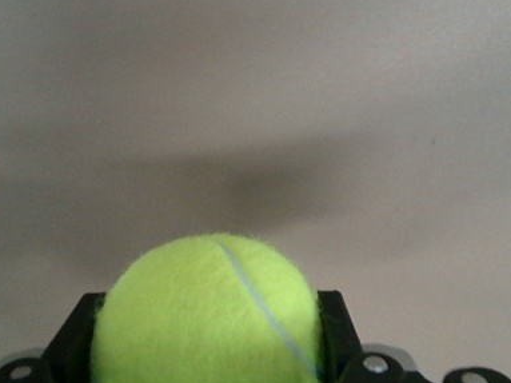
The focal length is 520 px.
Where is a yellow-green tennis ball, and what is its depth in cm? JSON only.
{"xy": [206, 346], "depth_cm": 11.4}
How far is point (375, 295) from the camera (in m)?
0.237
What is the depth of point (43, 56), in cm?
17.4
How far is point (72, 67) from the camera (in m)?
0.176
